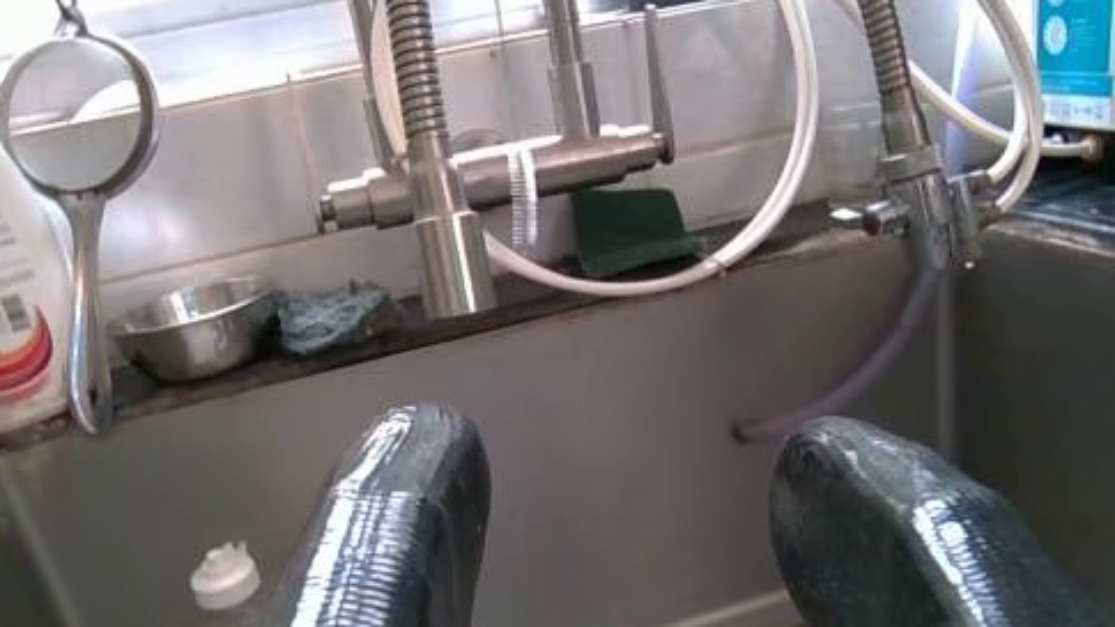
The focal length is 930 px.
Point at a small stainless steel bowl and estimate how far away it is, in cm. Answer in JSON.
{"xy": [191, 334], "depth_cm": 45.3}
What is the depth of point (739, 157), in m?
0.555
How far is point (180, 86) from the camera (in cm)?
50.7
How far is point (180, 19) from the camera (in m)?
0.544
